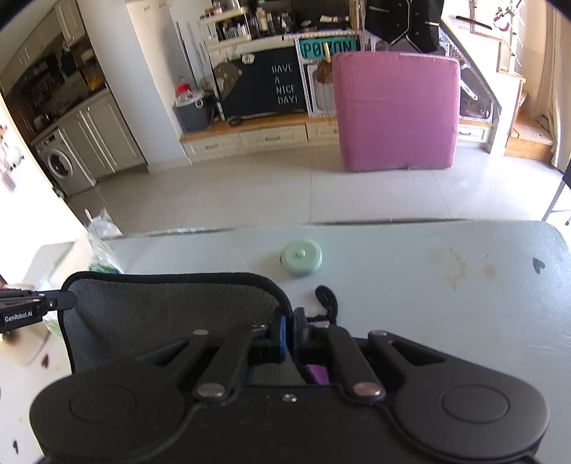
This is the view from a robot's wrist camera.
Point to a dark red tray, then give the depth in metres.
I can't see the dark red tray here.
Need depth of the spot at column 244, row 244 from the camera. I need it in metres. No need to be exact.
~0.4 meters
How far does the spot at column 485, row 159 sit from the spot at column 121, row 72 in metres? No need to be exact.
~2.8 meters
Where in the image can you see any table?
column 410, row 271
